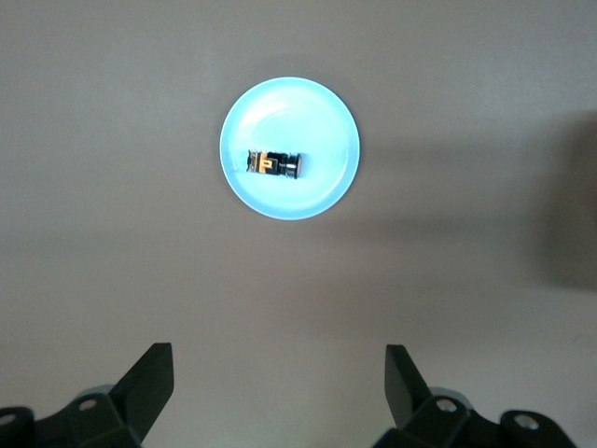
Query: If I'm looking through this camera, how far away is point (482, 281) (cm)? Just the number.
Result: 54.0
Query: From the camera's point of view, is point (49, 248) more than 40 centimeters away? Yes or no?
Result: Yes.
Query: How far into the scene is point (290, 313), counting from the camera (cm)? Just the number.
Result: 56.5
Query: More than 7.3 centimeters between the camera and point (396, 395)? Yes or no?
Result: Yes.
